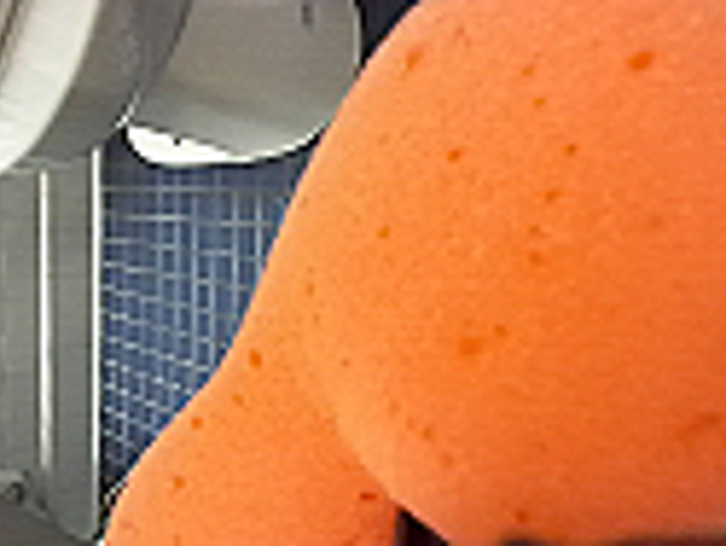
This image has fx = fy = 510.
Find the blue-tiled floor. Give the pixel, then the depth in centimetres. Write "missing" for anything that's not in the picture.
(177, 304), 95.7cm
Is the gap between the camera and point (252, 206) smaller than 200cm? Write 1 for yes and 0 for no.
1
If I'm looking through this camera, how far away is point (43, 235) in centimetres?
101.0
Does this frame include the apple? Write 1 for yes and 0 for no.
0
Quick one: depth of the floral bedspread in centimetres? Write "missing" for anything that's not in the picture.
missing
